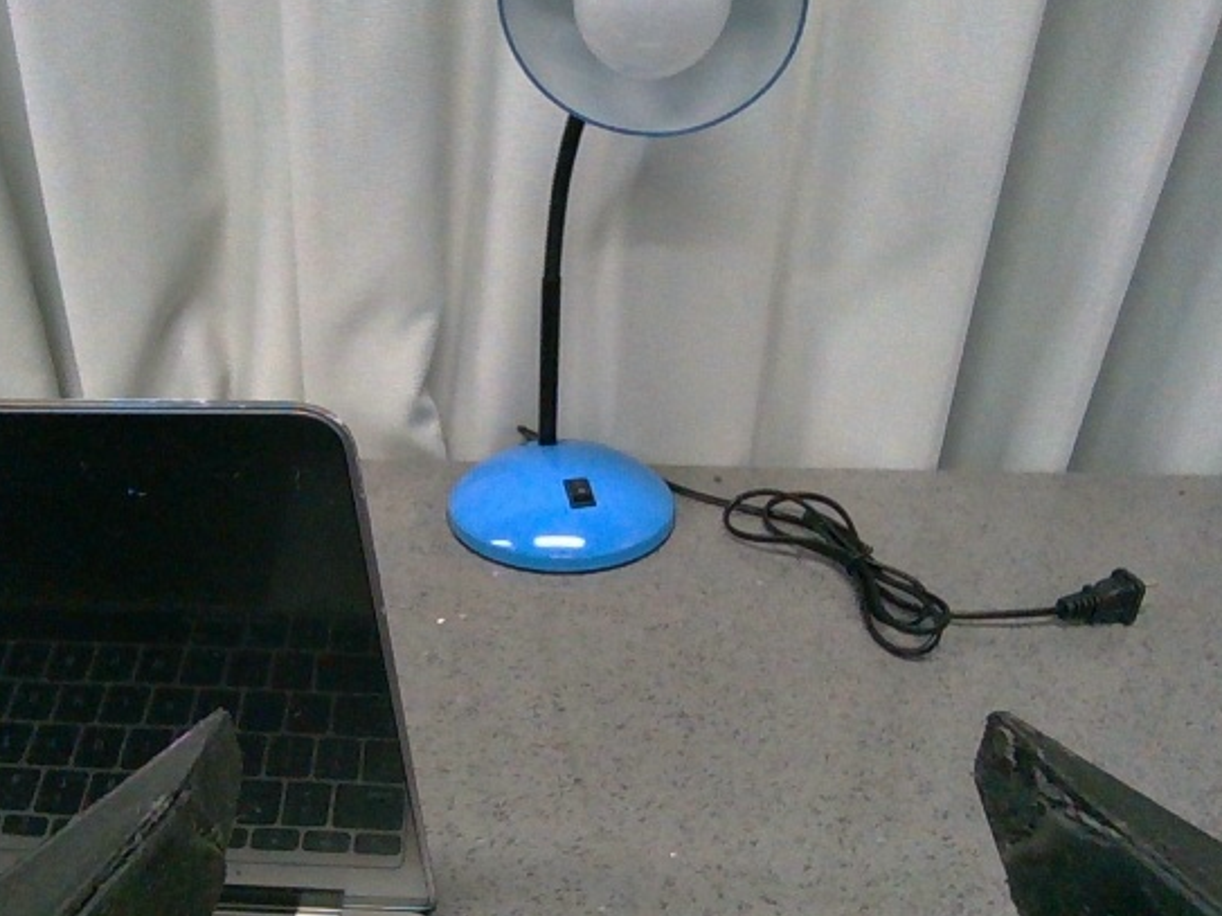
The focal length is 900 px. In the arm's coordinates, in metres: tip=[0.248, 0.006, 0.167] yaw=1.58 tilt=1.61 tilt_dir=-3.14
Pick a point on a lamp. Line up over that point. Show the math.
Lamp: pixel (638, 59)
Spot straight below the gripper: below the image
Offset right in the image ≈ 0.041 m
Offset up in the image ≈ 0.318 m
Image right, in the arm's axes = (cos(yaw), sin(yaw)) = (cos(1.58), sin(1.58)) = (-0.009, 1.000)
Image up, in the arm's axes = (-sin(yaw), cos(yaw)) = (-1.000, -0.009)
Move = offset right * image right + offset up * image up = 0.041 * (-0.009, 1.000) + 0.318 * (-1.000, -0.009) = (-0.318, 0.038) m
New position = tip + move = (0.248, 0.006) + (-0.318, 0.038) = (-0.070, 0.044) m
Distance to move = sqrt((-0.318)^2 + 0.038^2) = 0.320 m
Lined up already (within 0.02 m)? 0.320 >= 0.02, so no
